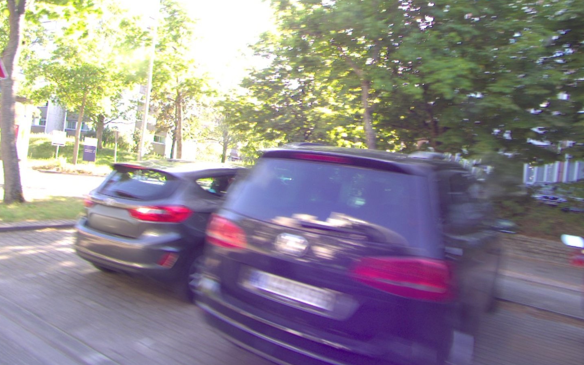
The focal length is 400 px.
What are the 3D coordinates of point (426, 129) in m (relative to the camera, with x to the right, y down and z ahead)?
(4.67, -1.77, 13.69)

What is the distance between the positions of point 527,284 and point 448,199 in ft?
17.8

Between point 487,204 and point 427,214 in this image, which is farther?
point 487,204

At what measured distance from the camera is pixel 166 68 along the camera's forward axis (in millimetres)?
17100

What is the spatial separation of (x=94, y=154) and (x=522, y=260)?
103 ft

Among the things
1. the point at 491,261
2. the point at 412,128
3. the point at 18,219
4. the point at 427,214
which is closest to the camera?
the point at 427,214

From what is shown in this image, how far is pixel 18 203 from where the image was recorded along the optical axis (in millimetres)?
8668

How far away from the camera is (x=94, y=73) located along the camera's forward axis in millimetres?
22892

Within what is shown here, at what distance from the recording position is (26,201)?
9.33 meters

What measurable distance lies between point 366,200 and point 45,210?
7.98m

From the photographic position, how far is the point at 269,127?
1460cm

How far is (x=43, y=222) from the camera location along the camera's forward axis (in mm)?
7334

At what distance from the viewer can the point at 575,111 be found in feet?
34.4

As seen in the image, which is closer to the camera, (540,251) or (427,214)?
(427,214)

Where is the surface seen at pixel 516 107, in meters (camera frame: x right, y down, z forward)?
(5.90, -1.89, 10.26)

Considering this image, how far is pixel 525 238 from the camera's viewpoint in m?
10.5

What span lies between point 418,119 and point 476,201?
10.1 meters

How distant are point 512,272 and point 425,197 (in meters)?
6.72

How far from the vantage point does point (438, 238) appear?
2132mm

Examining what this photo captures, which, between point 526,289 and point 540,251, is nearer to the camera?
point 526,289

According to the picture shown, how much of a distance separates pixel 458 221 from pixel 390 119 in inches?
447

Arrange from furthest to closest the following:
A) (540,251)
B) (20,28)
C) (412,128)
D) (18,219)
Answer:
1. (412,128)
2. (540,251)
3. (20,28)
4. (18,219)

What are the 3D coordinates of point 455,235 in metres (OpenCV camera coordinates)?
(1.03, 0.32, 2.47)
